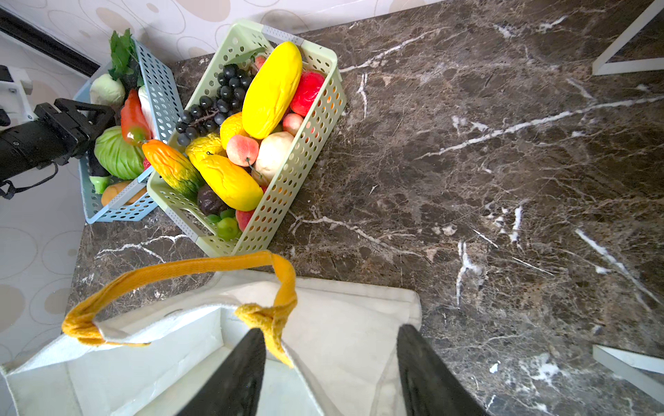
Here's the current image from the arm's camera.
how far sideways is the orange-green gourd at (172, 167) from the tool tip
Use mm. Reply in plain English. Looks like 232 millimetres left.
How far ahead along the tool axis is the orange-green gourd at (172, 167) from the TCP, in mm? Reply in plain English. The orange-green gourd at (172, 167): 272 millimetres.
